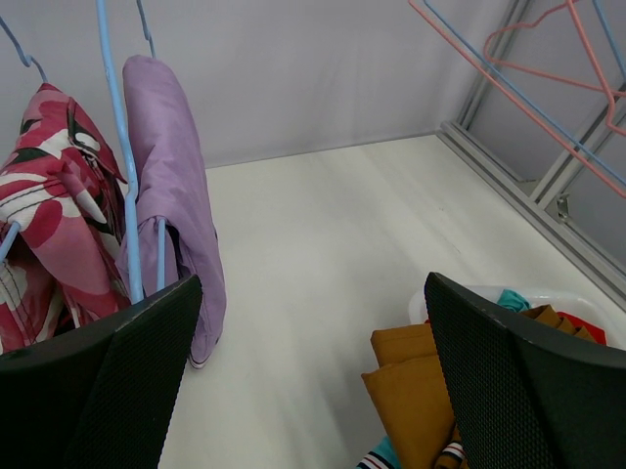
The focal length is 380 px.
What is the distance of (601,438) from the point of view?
6.1cm

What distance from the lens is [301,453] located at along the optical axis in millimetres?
423

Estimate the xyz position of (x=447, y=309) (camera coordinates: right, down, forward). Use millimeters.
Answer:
(43, 24, 126)

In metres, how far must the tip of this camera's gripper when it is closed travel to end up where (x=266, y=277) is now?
0.44

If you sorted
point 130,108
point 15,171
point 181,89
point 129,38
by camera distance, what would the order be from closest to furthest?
1. point 15,171
2. point 130,108
3. point 181,89
4. point 129,38

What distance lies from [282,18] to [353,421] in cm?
59.6

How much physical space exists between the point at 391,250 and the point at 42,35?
1.907 feet

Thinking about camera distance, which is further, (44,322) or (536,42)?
(536,42)

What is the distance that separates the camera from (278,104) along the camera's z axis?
28.08 inches

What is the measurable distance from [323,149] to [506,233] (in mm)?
411

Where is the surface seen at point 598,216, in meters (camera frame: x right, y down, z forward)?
(0.546, -0.041, 0.732)

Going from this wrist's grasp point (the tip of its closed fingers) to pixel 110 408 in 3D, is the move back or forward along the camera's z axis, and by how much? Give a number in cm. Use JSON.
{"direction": "back", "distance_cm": 6.5}

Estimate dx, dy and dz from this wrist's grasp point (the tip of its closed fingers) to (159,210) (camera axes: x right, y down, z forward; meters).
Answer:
(-0.088, -0.033, 0.070)

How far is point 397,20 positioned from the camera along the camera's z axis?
0.69 meters

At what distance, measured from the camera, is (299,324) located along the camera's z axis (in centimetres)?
53.2

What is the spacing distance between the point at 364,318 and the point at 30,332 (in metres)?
0.39

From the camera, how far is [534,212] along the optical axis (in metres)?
0.74

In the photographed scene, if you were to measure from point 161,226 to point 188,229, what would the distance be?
31mm

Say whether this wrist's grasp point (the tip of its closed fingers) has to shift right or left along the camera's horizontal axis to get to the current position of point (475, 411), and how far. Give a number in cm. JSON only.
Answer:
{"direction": "right", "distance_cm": 4.6}

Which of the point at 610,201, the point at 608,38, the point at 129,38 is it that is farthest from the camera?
the point at 610,201

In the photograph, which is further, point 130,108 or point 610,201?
point 610,201

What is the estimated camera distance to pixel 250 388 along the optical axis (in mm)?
465

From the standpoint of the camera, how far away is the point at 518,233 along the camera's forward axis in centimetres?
72.5

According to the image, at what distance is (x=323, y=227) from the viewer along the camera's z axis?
0.67 metres

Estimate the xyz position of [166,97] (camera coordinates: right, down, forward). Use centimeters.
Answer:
(-13.6, -12.7, 34.4)

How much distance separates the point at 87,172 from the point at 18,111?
1.148 ft

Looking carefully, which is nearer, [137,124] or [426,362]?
[137,124]
